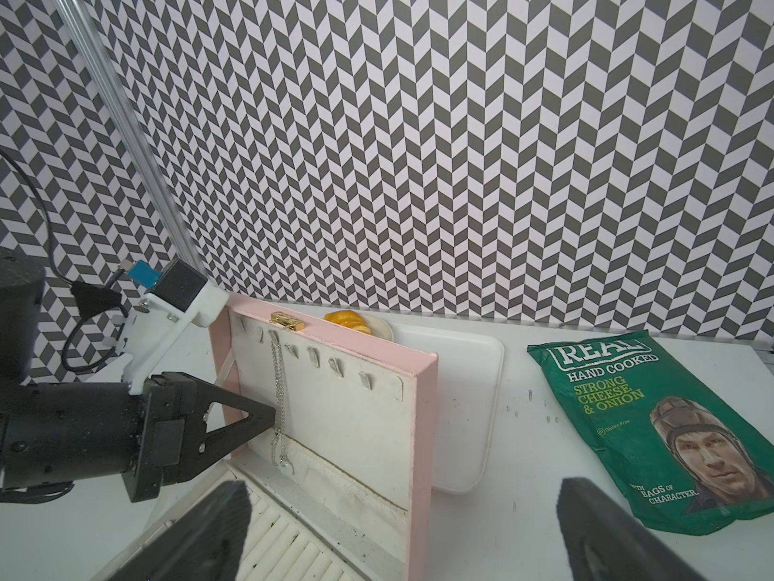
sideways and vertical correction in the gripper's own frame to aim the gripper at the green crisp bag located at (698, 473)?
The in-plane displacement from the gripper axis to the green crisp bag located at (698, 473) amounts to 0.307 meters right and 0.195 meters down.
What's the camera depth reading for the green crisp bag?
The green crisp bag is at a depth of 0.319 meters.
